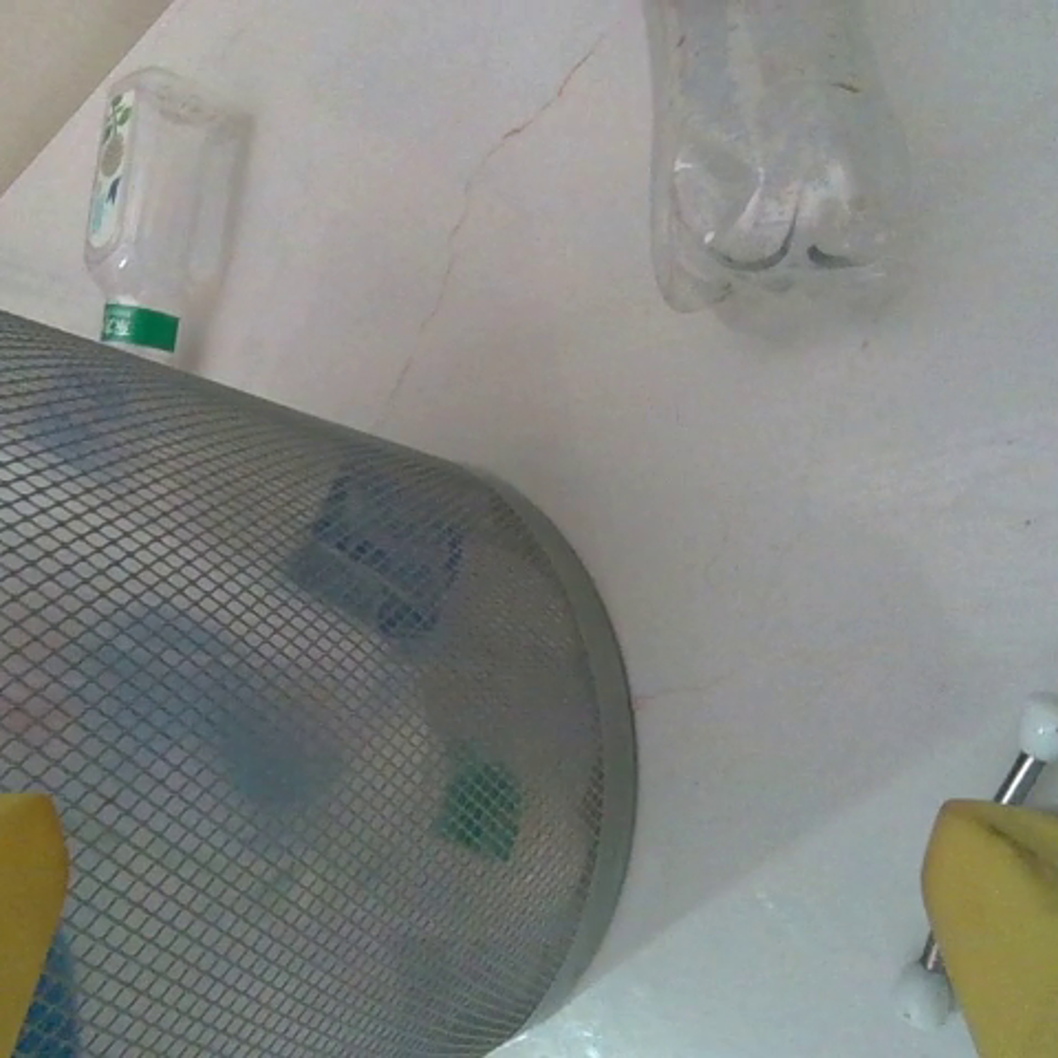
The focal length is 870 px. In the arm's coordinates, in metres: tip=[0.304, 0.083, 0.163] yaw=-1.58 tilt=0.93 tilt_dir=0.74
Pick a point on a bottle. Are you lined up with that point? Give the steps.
Bottle: pixel (170, 144)
Where the gripper would land if lowered straight down: (920, 750)
Gap right in the picture ≈ -0.320 m
Gap up in the picture ≈ 0.276 m
Picture right, in the arm's axes = (cos(yaw), sin(yaw)) = (cos(-1.58), sin(-1.58)) = (-0.009, -1.000)
Picture up, in the arm's axes = (-sin(yaw), cos(yaw)) = (1.000, -0.009)
Move = gap right × picture right + gap up × picture up = -0.320 × (-0.009, -1.000) + 0.276 × (1.000, -0.009) = (0.279, 0.318) m
Goal = tip + move = (0.304, 0.083) + (0.279, 0.318) = (0.583, 0.401) m
Length of the move = √(0.279² + 0.318²) = 0.423 m
Lined up (within 0.02 m)? 0.423 ≥ 0.02, so no
